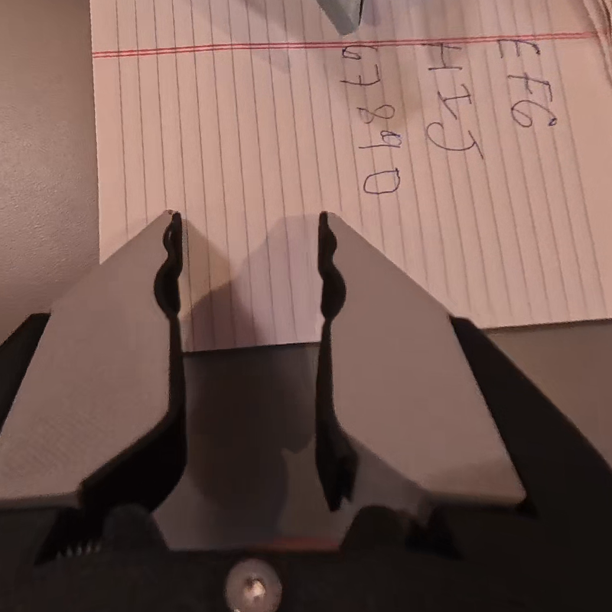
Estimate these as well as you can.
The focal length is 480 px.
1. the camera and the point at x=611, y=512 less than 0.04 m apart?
No
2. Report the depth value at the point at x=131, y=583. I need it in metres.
0.051 m
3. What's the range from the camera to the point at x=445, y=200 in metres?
0.166 m
